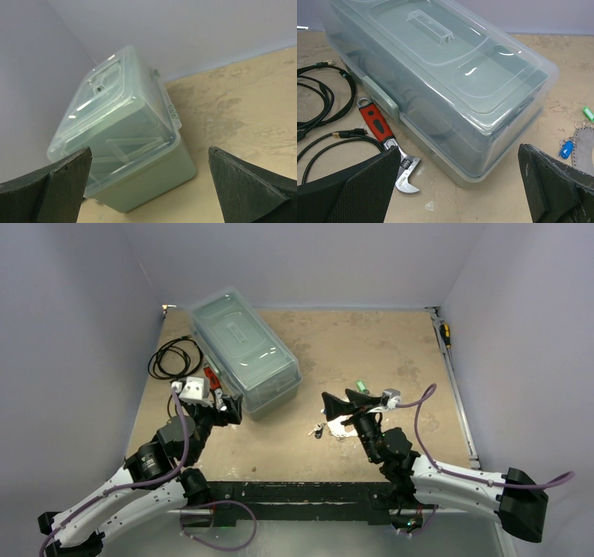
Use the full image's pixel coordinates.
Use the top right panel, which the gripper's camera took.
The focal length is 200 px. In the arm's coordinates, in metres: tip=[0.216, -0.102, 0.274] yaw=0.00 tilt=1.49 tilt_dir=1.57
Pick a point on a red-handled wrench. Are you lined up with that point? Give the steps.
Red-handled wrench: pixel (382, 133)
Where the gripper would land if lowered straight down: (448, 215)
Error right in the image ≈ -0.148 m
Error up in the image ≈ 0.145 m
Image right, in the arm's axes = (cos(yaw), sin(yaw)) = (cos(0.00), sin(0.00)) = (1.000, 0.000)
Image up, in the arm's axes = (-sin(yaw), cos(yaw)) = (0.000, 1.000)
Move = error right × image right + error up × image up = -0.148 × (1.000, 0.000) + 0.145 × (0.000, 1.000) = (-0.148, 0.145) m
New position = tip + move = (0.216, -0.102) + (-0.148, 0.145) = (0.068, 0.043) m
Length of the move = √((-0.148)² + 0.145²) = 0.207 m
Lined up (within 0.02 m)? 0.207 ≥ 0.02, so no
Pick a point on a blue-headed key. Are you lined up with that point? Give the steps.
Blue-headed key: pixel (567, 148)
Where the gripper would land if lowered straight down: (448, 215)
Error right in the image ≈ 0.265 m
Error up in the image ≈ 0.148 m
Image right, in the arm's axes = (cos(yaw), sin(yaw)) = (cos(0.00), sin(0.00)) = (1.000, 0.000)
Image up, in the arm's axes = (-sin(yaw), cos(yaw)) = (0.000, 1.000)
Move = error right × image right + error up × image up = 0.265 × (1.000, 0.000) + 0.148 × (0.000, 1.000) = (0.265, 0.148) m
New position = tip + move = (0.216, -0.102) + (0.265, 0.148) = (0.481, 0.046) m
Length of the move = √(0.265² + 0.148²) = 0.304 m
Lined up (within 0.02 m)? 0.304 ≥ 0.02, so no
